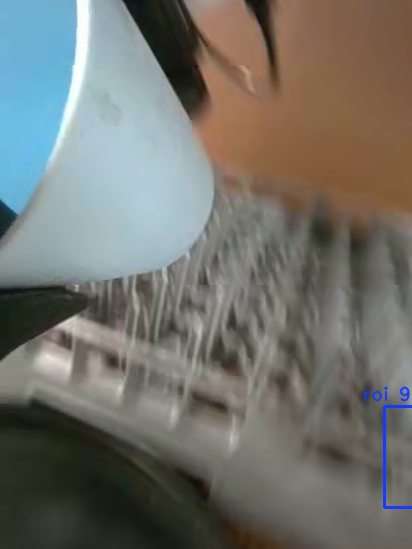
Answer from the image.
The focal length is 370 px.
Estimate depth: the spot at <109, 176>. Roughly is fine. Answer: 3 in
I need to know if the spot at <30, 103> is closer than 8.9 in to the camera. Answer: yes
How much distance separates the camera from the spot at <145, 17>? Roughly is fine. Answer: 8 in
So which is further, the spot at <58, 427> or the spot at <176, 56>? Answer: the spot at <58, 427>
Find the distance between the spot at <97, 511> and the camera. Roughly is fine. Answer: 9 in
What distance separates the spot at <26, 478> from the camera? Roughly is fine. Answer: 9 in
